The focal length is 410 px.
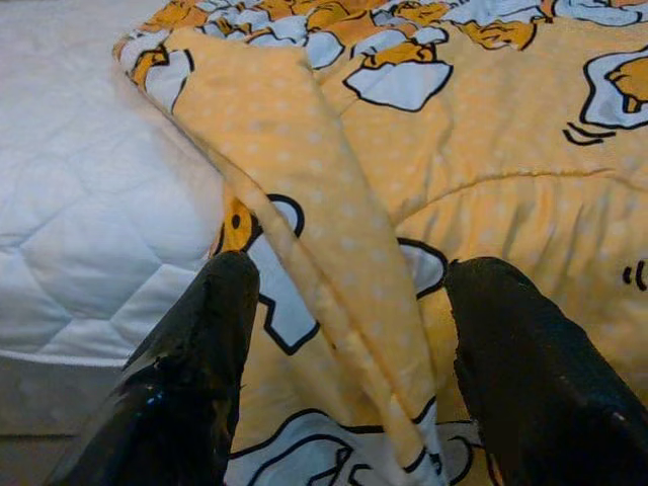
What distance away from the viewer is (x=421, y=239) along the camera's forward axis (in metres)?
0.35

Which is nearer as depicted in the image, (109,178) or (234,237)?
(234,237)

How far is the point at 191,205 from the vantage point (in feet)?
1.31

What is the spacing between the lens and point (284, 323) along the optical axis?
31.4 centimetres

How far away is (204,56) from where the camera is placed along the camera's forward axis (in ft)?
1.51

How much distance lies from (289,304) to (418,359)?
11.4 cm

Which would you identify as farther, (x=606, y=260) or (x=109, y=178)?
(x=109, y=178)

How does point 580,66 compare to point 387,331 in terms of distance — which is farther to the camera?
point 580,66

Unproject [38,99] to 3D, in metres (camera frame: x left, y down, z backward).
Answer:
(0.425, -0.211, -0.615)

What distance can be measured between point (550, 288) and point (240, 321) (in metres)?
0.33

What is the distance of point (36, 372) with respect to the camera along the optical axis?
46.1 centimetres

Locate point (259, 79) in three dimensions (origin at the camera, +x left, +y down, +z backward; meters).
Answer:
(0.060, -0.152, -0.389)

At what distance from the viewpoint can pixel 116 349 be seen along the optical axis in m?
0.42

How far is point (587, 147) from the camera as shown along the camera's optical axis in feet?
1.25

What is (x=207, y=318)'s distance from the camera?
2.83 inches

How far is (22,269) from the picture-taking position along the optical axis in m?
0.41

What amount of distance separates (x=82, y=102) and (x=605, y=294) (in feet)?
2.21

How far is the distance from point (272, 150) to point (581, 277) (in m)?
0.27

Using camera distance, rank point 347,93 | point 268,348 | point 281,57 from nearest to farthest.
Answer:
point 268,348
point 281,57
point 347,93

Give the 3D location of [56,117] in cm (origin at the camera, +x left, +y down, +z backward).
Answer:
(36.3, -16.7, -55.9)

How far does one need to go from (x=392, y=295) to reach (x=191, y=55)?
360 millimetres

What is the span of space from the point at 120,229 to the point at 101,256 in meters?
0.03

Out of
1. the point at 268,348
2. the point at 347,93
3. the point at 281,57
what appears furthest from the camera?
the point at 347,93
